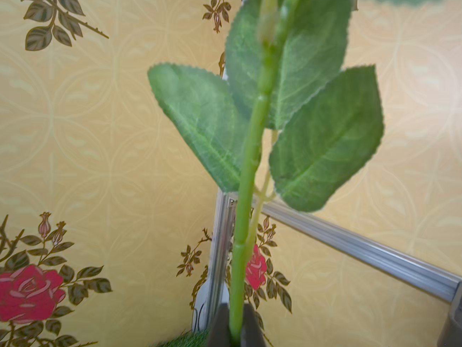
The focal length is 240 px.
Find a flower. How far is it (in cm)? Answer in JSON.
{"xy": [19, 297], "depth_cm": 40.9}
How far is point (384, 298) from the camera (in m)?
0.397
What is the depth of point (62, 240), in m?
0.434
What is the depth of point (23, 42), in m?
0.353
